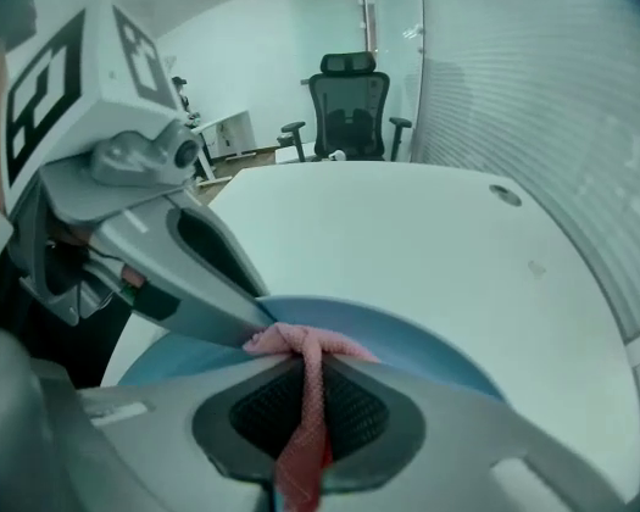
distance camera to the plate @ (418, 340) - 103 millimeters
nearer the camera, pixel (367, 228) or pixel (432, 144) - pixel (367, 228)
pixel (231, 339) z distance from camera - 101 millimeters
